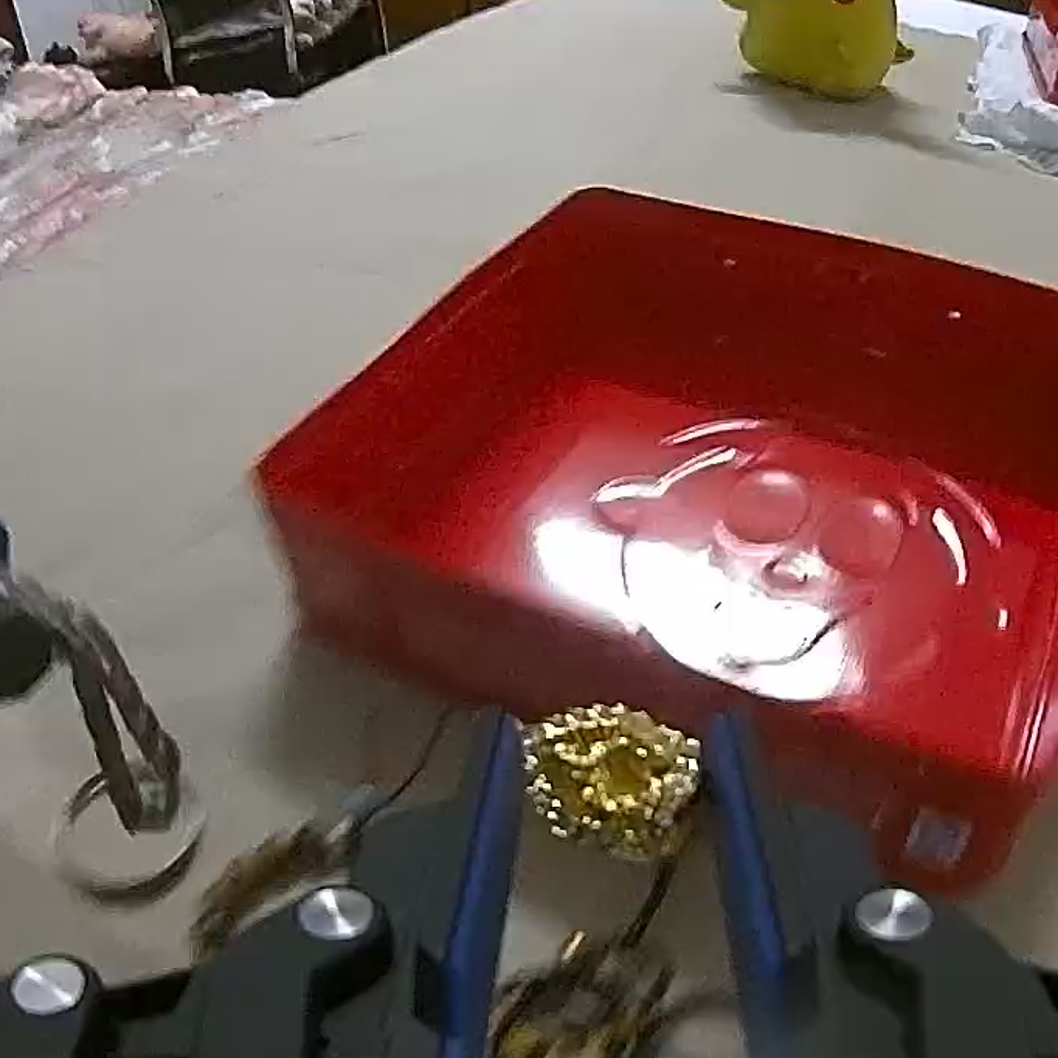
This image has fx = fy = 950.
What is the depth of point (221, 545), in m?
0.347
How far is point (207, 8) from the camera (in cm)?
223.4
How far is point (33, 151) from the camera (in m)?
1.656
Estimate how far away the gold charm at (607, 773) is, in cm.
12.2
